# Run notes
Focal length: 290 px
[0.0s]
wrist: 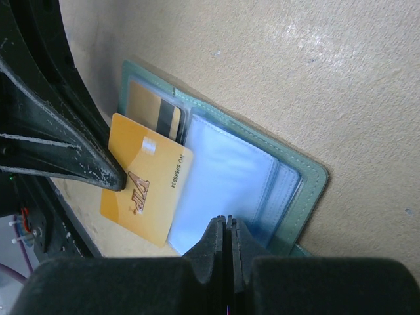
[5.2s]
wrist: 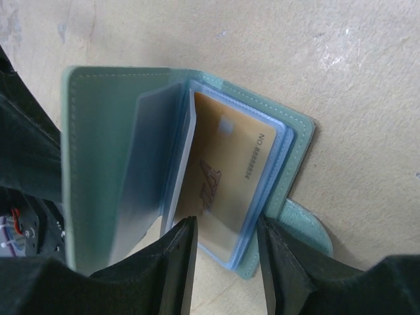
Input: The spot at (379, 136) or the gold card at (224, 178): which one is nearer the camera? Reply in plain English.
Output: The closer one is the spot at (379, 136).
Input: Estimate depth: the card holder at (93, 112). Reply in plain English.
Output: 10.7 cm, roughly.
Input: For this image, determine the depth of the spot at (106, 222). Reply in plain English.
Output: Looks like 13.1 cm.
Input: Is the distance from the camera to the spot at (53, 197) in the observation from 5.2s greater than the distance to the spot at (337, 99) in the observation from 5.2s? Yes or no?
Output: Yes.
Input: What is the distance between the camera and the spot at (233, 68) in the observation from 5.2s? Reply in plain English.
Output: 15.5 cm from the camera.
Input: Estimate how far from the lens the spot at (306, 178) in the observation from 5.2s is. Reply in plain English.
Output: Approximately 13.6 cm.
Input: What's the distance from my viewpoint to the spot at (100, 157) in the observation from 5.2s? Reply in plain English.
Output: Close to 11.6 cm.
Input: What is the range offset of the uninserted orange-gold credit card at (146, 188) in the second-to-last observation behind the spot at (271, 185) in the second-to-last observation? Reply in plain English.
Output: Approximately 5.0 cm.
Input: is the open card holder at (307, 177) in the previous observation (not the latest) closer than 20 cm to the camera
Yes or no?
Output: Yes.
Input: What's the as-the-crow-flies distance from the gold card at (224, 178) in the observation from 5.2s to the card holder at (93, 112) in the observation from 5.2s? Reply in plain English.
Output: Close to 7.9 cm.
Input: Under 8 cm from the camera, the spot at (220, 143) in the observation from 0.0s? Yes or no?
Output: No.
